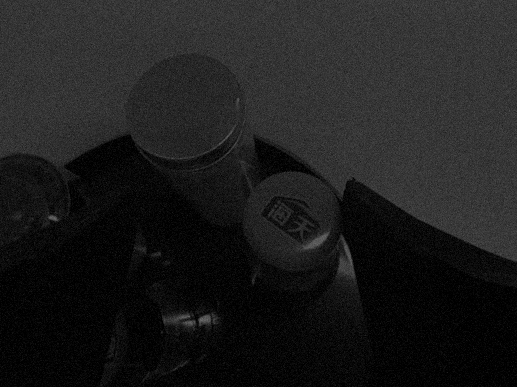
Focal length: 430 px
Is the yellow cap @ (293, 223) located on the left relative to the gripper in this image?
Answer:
nope
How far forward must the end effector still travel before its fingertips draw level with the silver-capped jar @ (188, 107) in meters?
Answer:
0.061 m
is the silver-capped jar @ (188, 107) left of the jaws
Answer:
yep
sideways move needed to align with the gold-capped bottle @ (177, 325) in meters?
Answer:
left by 0.040 m
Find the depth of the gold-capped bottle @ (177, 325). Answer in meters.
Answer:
0.252 m
